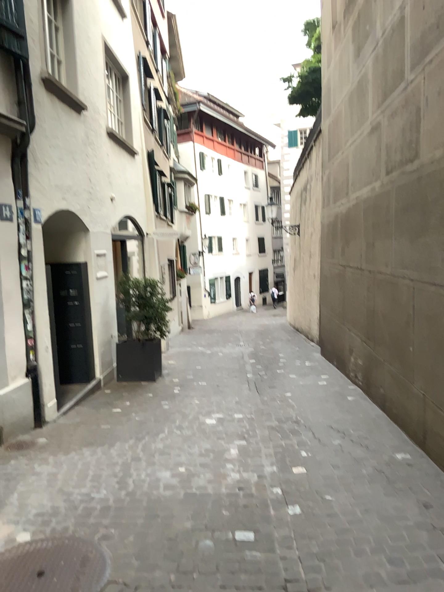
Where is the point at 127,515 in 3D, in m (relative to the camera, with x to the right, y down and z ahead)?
(-0.61, 1.40, 3.12)

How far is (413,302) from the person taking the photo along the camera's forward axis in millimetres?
4148

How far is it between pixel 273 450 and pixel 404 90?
10.7 ft

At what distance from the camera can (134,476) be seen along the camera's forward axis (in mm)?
3742

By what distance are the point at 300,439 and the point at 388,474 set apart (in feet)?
3.29

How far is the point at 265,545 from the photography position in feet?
9.04

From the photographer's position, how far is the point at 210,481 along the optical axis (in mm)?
3633

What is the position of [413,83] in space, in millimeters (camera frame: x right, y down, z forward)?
(1541, -1702, 3979)

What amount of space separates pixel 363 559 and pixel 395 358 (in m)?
2.38

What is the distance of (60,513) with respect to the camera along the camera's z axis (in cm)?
317

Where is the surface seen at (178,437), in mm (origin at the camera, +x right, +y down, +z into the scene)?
(-420, 1337, 4617)

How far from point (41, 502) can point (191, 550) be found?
4.01 ft

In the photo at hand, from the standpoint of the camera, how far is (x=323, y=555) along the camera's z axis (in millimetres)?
2639

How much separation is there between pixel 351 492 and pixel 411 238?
2.11m

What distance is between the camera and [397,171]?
441 centimetres

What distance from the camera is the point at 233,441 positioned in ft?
14.7

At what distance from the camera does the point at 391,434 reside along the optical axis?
4.42 m
